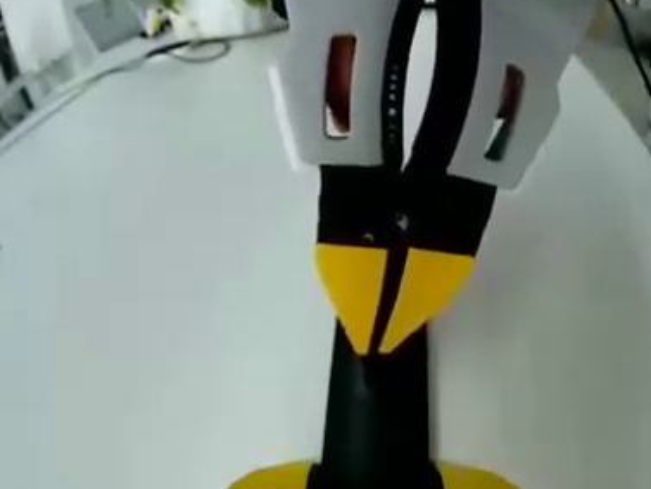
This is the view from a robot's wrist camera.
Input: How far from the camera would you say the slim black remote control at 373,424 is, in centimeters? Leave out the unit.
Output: 12.0
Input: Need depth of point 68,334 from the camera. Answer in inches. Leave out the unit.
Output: 7.1
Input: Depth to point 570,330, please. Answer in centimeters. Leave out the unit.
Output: 14.0
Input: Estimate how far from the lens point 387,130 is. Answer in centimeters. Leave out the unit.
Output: 9.1
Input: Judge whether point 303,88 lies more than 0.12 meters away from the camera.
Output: No
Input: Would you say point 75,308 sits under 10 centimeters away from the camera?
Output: No
